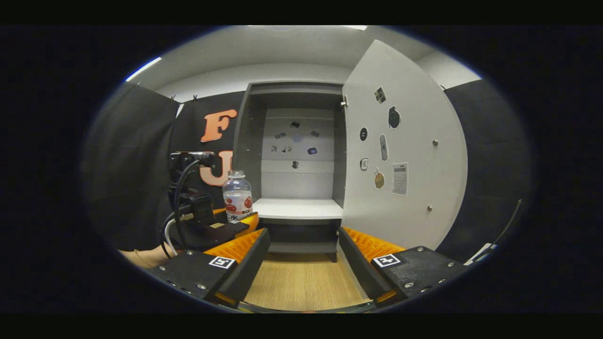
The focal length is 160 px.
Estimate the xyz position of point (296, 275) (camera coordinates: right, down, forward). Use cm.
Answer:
(-2.2, 44.8, 45.2)

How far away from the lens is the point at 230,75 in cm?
109.1

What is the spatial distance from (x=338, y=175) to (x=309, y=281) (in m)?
0.524

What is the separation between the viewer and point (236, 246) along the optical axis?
4.04 inches

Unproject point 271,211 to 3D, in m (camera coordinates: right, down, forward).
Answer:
(-0.119, 0.164, 0.545)

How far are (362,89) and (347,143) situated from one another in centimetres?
21.1

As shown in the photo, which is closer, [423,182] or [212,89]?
[423,182]

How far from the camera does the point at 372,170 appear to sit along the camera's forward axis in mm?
304

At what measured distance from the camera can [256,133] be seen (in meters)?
0.625

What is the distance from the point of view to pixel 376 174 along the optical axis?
0.285 m

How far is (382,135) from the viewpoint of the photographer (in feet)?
0.842

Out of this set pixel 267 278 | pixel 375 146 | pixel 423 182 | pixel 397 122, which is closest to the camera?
pixel 423 182

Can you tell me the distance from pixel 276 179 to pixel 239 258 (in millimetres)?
680

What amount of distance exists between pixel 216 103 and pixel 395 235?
1.224m

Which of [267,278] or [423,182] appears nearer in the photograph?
[423,182]

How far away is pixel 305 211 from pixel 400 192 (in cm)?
40.2

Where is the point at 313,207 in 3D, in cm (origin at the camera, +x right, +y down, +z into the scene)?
(4.7, 16.2, 61.1)

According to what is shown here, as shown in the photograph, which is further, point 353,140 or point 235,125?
point 235,125

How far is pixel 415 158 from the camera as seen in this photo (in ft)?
0.540

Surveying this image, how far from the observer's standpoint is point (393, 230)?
0.662 feet

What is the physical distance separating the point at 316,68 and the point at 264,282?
191.0 cm

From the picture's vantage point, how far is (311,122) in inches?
30.21

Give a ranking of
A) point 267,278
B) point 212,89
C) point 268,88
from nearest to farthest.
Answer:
point 267,278 < point 268,88 < point 212,89
